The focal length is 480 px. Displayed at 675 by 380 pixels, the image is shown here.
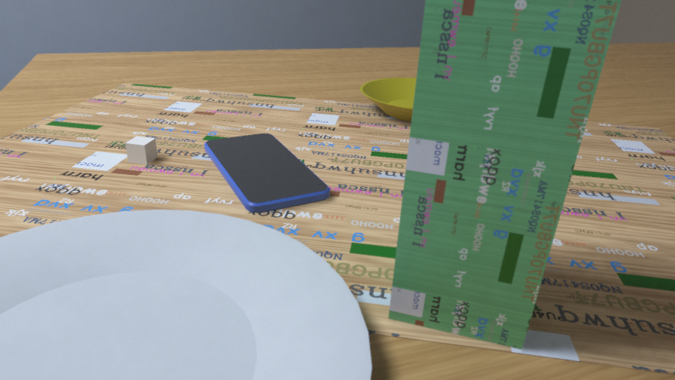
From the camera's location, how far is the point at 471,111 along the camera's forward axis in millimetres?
198

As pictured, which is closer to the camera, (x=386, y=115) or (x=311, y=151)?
(x=311, y=151)

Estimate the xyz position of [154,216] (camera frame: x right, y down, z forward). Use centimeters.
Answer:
(-11.7, 1.7, 30.9)

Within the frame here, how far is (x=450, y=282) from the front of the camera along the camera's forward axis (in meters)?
0.234

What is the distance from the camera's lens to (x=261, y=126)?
0.520 m

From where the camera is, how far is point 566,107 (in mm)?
186

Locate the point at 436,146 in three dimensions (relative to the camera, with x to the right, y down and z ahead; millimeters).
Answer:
(43, -19, 208)

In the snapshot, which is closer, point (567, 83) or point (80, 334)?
point (567, 83)

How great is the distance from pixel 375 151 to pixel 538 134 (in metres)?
0.278

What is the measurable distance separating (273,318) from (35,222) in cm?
19.7

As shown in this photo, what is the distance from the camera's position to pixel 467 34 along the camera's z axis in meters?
0.186

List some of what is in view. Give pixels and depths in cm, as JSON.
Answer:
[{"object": "block", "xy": [142, 150], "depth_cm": 41.3}, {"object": "phone", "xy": [265, 173], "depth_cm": 39.4}]

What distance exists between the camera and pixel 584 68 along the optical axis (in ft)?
0.588

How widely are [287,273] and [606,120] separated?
0.508 m

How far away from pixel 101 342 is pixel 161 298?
0.037 meters

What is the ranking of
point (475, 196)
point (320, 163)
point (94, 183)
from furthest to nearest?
point (320, 163) → point (94, 183) → point (475, 196)

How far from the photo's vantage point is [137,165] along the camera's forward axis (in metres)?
0.416

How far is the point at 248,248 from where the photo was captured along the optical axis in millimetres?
287
